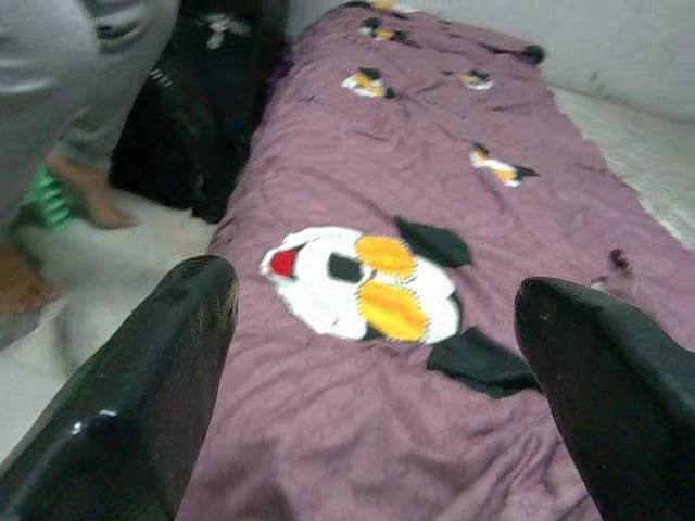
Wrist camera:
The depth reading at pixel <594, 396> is 0.072 meters.
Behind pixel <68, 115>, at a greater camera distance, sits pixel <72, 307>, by 0.256 meters.
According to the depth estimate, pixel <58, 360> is 0.772 meters from the camera.
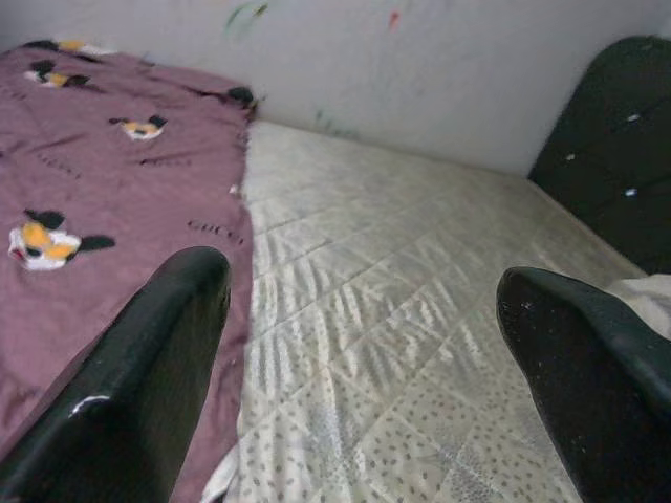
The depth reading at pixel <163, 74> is 1.167 meters.
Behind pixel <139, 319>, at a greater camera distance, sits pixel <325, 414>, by 0.447 meters.
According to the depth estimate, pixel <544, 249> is 1.134 meters from the camera.
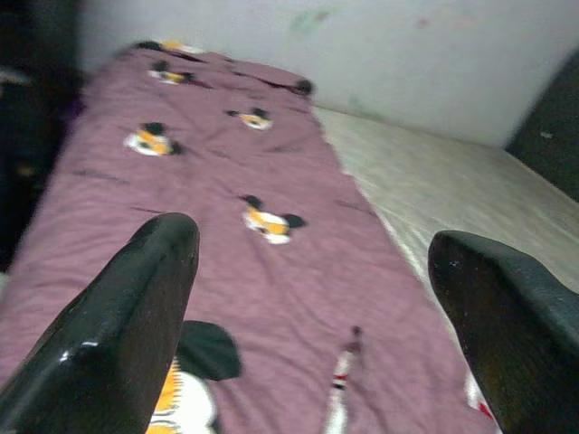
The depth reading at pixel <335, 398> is 0.434 meters.
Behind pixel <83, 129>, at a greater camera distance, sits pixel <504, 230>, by 0.255 meters.
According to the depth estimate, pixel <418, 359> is 0.473 meters from the camera.
